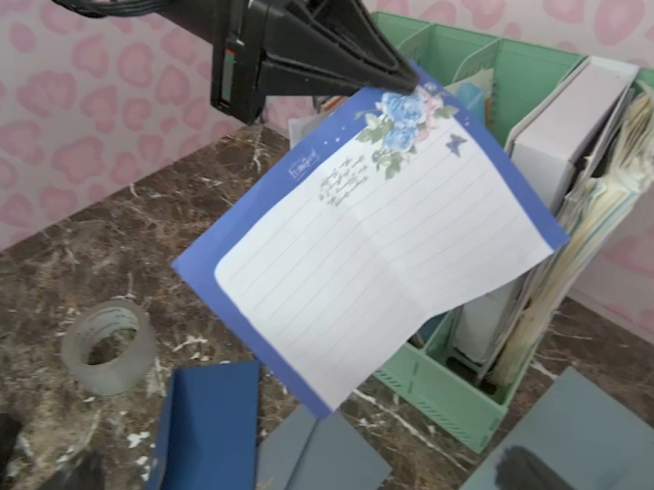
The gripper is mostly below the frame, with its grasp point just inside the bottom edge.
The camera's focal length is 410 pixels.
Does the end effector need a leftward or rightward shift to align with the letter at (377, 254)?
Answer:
Right
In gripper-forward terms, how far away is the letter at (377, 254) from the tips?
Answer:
13.8 centimetres
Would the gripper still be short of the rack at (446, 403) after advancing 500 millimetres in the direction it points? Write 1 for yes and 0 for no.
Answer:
0
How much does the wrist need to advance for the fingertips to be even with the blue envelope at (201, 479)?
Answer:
20.1 centimetres
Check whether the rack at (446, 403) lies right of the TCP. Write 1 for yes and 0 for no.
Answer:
1
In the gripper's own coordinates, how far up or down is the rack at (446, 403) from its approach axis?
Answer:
Down 22.7 centimetres
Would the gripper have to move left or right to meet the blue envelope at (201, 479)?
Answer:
Left
